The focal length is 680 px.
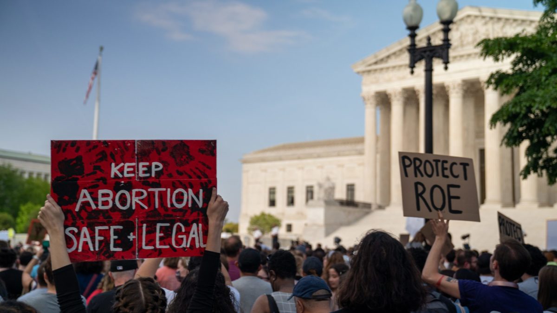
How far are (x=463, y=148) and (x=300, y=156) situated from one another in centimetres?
2720

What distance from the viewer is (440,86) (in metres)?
49.4

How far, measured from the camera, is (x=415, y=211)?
19.6ft

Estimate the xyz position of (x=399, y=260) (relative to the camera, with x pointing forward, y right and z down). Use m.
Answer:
(3.48, 0.62, 0.53)

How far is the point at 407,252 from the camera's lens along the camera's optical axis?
3592 mm

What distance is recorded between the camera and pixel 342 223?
46938mm

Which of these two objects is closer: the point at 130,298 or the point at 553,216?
the point at 130,298

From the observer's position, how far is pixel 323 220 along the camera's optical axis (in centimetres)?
4553

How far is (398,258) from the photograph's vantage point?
3.49 m

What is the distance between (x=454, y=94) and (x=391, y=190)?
8528 mm

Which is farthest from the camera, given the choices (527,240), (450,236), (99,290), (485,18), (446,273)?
(485,18)

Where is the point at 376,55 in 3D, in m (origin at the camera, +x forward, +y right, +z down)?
(51.78, 7.44, -7.71)

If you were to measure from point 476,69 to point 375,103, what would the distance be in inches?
330

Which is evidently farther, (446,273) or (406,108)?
(406,108)

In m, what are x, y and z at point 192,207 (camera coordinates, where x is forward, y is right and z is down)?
(3.79, -0.48, 0.29)

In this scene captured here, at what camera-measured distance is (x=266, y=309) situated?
510 centimetres

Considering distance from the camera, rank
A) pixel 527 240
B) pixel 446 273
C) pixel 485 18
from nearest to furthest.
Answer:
pixel 446 273 → pixel 527 240 → pixel 485 18

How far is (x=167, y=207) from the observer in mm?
3816

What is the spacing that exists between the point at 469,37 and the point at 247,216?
3727 cm

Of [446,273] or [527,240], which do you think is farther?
[527,240]

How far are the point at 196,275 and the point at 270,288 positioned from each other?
2921 millimetres

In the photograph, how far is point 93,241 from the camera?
3680 mm

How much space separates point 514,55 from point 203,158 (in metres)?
42.7
